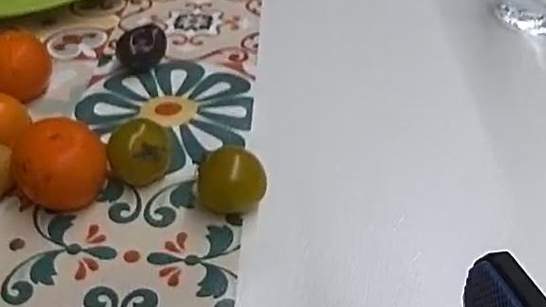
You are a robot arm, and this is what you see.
Shifting the small orange fruit at (59, 166) which way, right or left in the camera view, would widen the horizontal gap between it and the green fruit at (231, 179)?
A. left B. right
=> A
Sliding the small orange fruit at (59, 166) away from the green fruit at (231, 179)? Push it left or right, as the camera sees it?
A. left B. right
=> A
